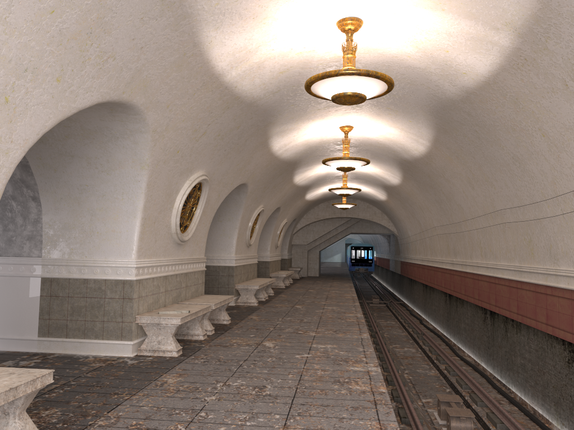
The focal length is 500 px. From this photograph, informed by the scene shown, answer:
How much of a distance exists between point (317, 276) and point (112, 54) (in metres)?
23.5

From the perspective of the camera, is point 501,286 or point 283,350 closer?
point 283,350

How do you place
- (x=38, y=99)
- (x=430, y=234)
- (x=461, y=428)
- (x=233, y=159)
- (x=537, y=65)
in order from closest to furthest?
(x=38, y=99)
(x=537, y=65)
(x=461, y=428)
(x=233, y=159)
(x=430, y=234)

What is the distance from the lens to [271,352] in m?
6.78

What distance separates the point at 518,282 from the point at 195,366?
553cm

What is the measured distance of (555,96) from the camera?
5.22 m

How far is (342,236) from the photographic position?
27039mm

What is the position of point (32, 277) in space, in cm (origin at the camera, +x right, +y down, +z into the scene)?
(-337, 83, 658)

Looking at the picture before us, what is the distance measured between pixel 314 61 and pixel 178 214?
9.94 ft

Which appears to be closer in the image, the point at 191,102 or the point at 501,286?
the point at 191,102

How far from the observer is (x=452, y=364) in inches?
407

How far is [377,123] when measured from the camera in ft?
32.5

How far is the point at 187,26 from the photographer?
4714 millimetres

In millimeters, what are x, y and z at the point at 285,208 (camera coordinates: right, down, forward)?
(-51, -256, 18139)

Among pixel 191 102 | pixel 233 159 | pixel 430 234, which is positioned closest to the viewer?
pixel 191 102

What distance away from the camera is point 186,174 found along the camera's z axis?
750 cm

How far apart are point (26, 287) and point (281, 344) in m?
3.60

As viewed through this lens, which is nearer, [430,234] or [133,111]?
[133,111]

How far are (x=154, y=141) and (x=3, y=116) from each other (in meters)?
2.44

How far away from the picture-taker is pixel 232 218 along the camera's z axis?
40.3ft

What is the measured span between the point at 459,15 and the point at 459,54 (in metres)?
0.84

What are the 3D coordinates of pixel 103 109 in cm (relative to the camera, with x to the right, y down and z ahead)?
(-195, -112, 527)

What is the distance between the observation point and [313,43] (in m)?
6.17
